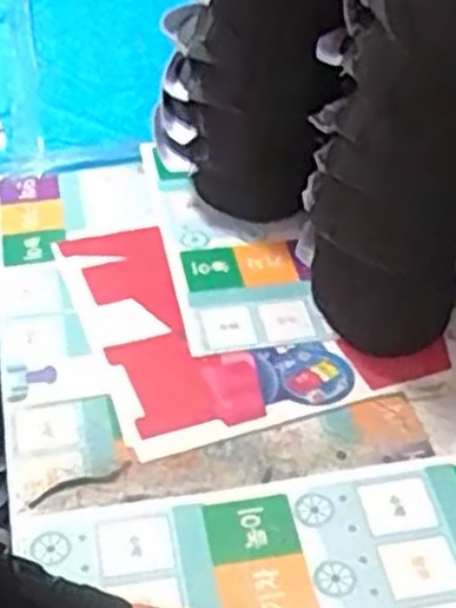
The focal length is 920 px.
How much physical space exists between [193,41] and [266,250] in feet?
0.918

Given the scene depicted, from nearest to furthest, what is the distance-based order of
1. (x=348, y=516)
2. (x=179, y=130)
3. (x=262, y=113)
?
(x=348, y=516)
(x=262, y=113)
(x=179, y=130)

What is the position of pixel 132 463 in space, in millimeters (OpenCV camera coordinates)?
(-100, 168, 954)

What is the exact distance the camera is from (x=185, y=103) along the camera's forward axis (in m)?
1.223

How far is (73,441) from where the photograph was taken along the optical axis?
986 millimetres

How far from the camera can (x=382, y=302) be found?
3.709 feet

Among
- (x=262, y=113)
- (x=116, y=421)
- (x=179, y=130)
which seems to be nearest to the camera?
(x=116, y=421)

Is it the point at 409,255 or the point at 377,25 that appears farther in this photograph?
the point at 409,255

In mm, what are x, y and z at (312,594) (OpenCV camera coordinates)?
(79, 267, 829)

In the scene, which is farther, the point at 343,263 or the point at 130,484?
the point at 343,263

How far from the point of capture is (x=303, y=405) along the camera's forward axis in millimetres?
1024

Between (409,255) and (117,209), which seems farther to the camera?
(117,209)

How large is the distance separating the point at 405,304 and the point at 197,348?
0.262m

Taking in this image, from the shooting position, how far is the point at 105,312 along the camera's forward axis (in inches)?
44.94

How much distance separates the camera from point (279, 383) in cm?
105.1

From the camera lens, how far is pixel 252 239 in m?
1.272

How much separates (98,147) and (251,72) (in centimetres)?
40.6

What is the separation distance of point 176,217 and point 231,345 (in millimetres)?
276

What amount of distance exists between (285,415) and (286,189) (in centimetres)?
28.7

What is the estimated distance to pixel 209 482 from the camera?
3.084 feet

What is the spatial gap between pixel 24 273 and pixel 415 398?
1.745 feet

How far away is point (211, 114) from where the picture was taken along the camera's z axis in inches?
46.54

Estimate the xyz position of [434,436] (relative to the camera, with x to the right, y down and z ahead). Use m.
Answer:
(0.221, 0.142, 0.986)
